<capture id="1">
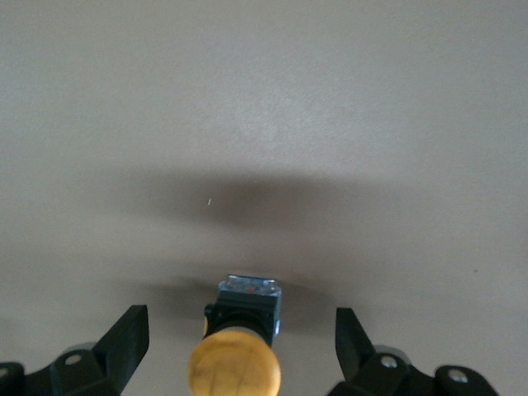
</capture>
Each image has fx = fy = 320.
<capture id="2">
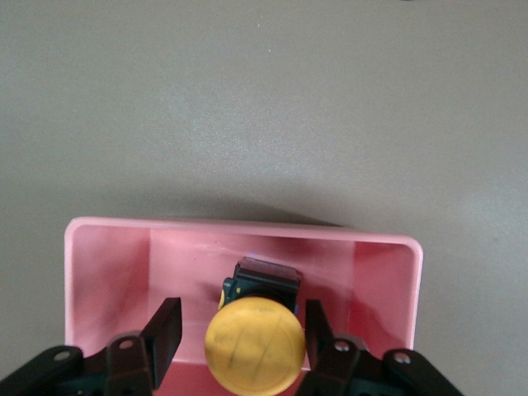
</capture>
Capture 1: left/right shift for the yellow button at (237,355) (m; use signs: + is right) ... -0.001
